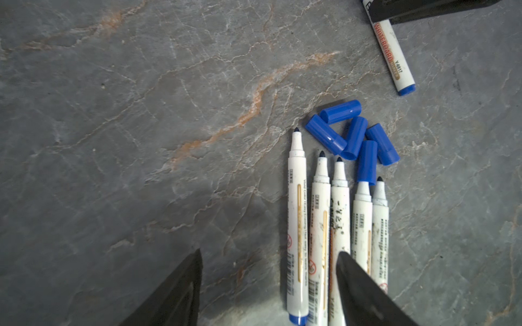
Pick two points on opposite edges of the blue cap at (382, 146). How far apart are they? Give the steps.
True size ≈ 3.4 cm
Edges: (371, 127), (392, 163)
Size in the image = √((392 - 371)² + (163 - 127)²) = 42 px
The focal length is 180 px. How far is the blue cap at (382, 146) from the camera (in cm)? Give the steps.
Distance = focal length · true size / size in the image = 180 · 3.4 / 42 = 14.6 cm
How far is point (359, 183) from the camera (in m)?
0.151
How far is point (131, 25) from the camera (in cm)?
13.1
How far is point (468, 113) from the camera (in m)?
0.211
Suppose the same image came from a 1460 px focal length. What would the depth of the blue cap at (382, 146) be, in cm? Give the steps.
Distance = focal length · true size / size in the image = 1460 · 3.4 / 42 = 118.2 cm
